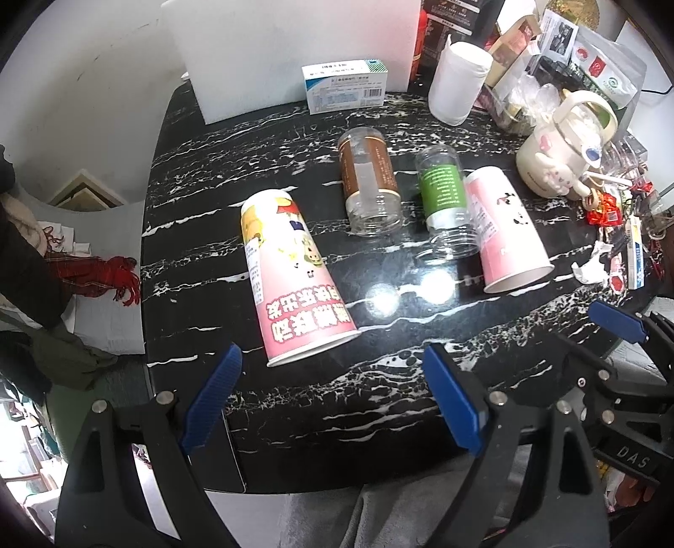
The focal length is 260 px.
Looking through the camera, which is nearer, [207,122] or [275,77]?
[275,77]

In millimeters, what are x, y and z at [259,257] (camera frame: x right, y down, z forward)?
(-64, -11, 222)

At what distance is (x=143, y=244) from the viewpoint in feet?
1.01

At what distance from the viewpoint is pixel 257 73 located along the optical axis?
0.979ft

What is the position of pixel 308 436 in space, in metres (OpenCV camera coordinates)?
(-0.027, 0.184, 0.244)

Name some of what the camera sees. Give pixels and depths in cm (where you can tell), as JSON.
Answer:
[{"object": "green jar", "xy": [442, 202], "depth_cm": 24.8}, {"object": "red scarf", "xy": [105, 273]}, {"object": "cartoon cup", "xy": [290, 273], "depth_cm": 21.1}, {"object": "panda cup", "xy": [505, 227], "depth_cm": 22.1}, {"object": "brown jar", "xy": [371, 186], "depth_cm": 24.8}]

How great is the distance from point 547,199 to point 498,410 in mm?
420

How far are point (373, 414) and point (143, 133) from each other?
83.1cm

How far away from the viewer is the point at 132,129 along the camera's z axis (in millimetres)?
474

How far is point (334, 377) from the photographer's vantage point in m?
0.26

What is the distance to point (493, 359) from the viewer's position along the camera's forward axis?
25.4 cm

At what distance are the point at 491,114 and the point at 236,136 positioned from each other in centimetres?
44.2

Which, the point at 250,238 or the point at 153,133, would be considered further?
the point at 153,133

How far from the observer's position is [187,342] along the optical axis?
273 millimetres

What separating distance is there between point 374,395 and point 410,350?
0.06 meters

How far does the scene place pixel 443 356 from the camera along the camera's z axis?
0.10 m

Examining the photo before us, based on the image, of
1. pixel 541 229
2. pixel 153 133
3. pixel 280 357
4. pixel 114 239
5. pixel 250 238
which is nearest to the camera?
pixel 280 357

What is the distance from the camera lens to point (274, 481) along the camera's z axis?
22.8 cm
